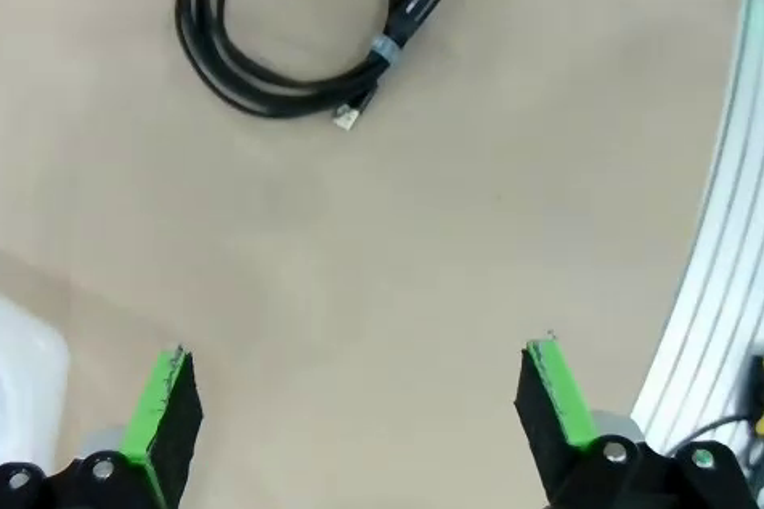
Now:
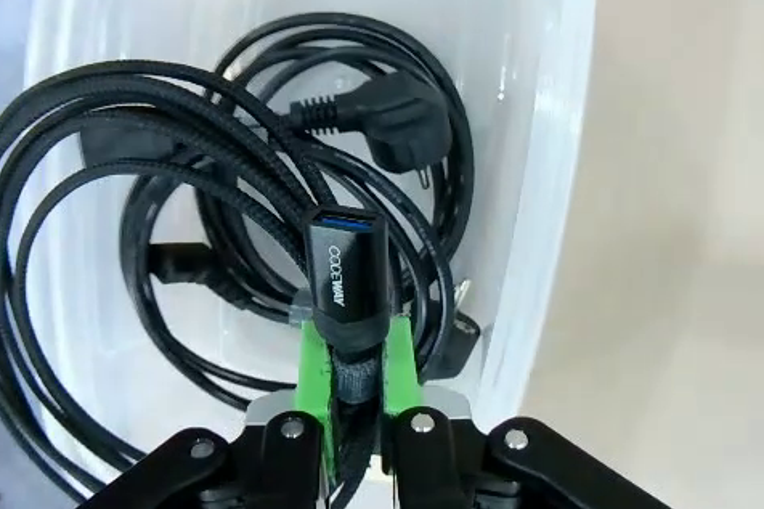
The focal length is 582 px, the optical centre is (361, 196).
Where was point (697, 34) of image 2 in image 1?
hidden
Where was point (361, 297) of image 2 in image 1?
moved
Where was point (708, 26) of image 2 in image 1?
hidden
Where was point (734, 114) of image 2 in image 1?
[204, 491]
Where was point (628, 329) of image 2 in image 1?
out of view
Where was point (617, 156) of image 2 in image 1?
hidden
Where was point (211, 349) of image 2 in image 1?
out of view
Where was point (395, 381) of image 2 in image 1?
on the gripper
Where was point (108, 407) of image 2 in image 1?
out of view
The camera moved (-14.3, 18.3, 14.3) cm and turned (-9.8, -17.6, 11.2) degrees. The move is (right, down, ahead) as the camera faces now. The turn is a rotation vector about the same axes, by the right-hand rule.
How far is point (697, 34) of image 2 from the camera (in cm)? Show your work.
Same point in image 1: hidden, so can't triangulate
Depth ~ 24.5 cm
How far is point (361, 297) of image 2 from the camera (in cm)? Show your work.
Same point in image 1: it moved, so can't triangulate
Depth ~ 12.3 cm
